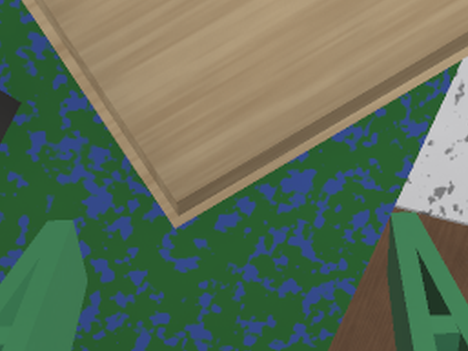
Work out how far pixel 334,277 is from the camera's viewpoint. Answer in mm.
Depth: 424 mm.

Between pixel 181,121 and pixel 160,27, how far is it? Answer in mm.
I'd say 46 mm.

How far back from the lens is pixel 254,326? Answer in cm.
Its depth is about 42.9 cm.

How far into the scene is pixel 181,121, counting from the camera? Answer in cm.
Close to 38.1 cm.

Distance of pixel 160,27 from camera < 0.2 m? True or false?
false

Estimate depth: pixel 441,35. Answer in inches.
Approximately 14.9 in.

